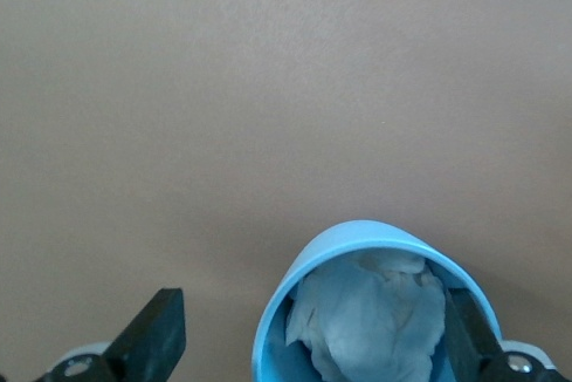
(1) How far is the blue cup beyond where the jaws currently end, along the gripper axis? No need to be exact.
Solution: 1 cm
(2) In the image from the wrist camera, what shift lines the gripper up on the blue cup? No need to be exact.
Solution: left 1 cm, then down 4 cm
